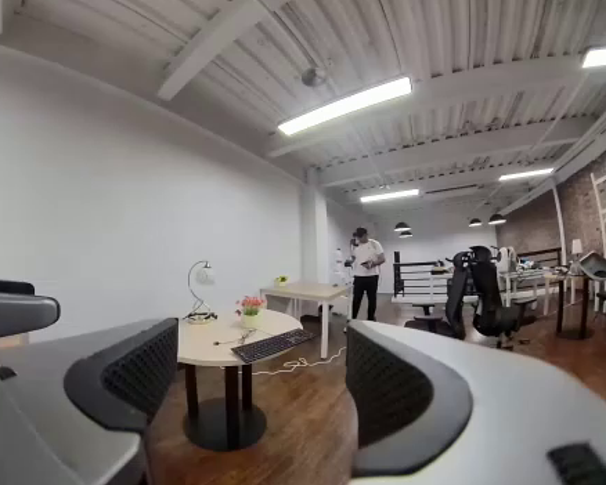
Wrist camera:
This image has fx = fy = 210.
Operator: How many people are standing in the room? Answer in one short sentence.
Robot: There is one person standing in the room.
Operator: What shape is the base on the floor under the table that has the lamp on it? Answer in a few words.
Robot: Round and flat
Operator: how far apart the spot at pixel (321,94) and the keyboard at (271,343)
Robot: about 8.0 ft
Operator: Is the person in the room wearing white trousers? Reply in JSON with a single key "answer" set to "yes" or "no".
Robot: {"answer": "no"}
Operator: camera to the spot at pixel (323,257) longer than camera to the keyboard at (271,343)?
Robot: yes
